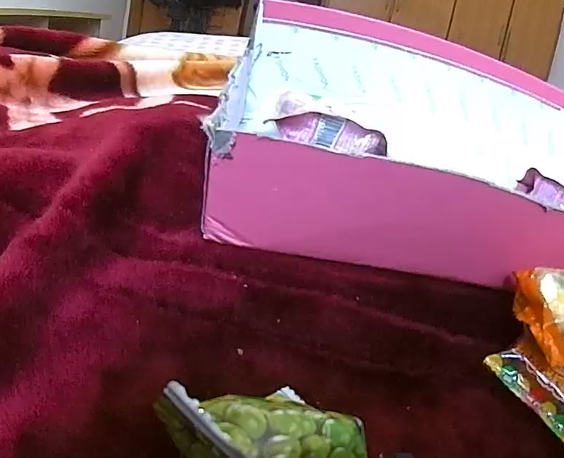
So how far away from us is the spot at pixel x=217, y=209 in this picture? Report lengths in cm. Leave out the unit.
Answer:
16.6
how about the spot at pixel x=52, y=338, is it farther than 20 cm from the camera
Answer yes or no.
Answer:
no
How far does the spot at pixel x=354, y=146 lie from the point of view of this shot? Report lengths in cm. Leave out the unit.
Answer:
22.7
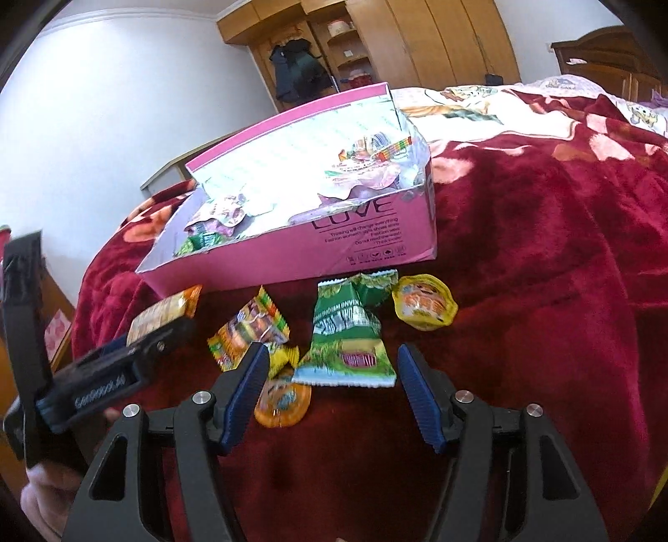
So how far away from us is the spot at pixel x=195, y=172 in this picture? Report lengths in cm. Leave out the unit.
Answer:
29.1
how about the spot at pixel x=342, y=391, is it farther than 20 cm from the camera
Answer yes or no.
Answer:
no
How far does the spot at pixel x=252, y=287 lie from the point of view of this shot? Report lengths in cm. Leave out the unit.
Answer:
19.2
